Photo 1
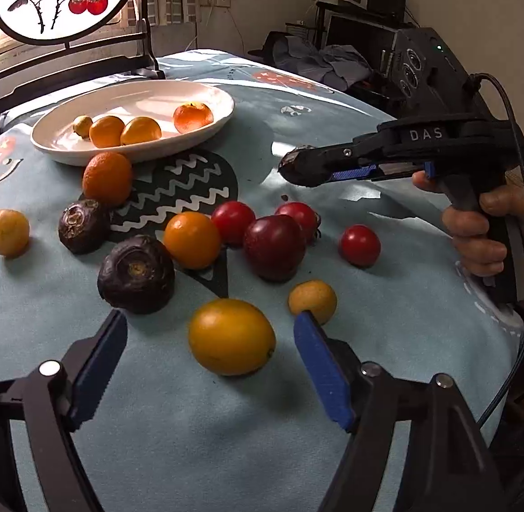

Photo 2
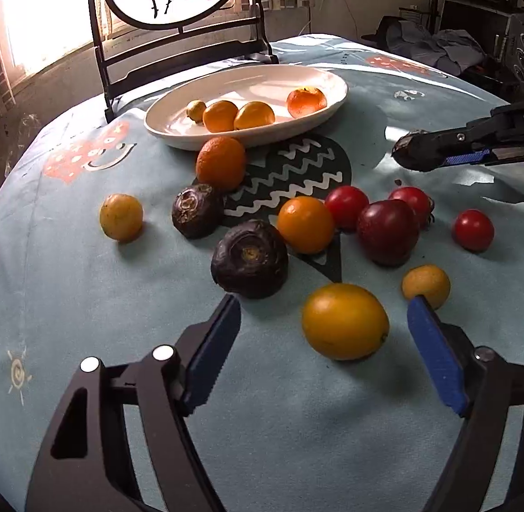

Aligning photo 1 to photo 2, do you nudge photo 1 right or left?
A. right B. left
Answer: A. right
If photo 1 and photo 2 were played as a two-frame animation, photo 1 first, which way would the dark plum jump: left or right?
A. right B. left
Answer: A. right
